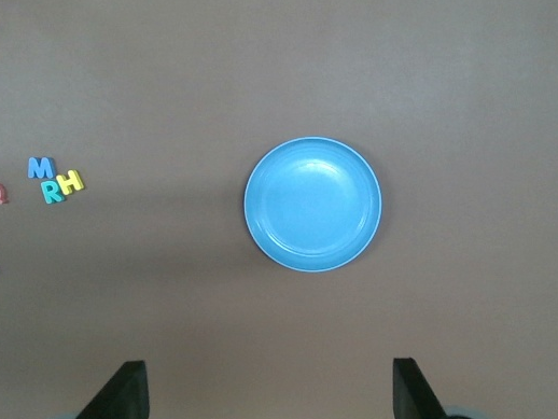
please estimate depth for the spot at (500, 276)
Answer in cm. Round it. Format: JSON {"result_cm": 62}
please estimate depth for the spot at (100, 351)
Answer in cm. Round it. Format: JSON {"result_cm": 70}
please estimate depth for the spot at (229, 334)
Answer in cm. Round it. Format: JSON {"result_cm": 67}
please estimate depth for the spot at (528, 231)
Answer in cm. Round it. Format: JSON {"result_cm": 60}
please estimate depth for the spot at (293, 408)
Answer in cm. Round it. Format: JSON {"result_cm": 69}
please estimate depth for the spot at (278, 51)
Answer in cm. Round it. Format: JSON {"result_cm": 59}
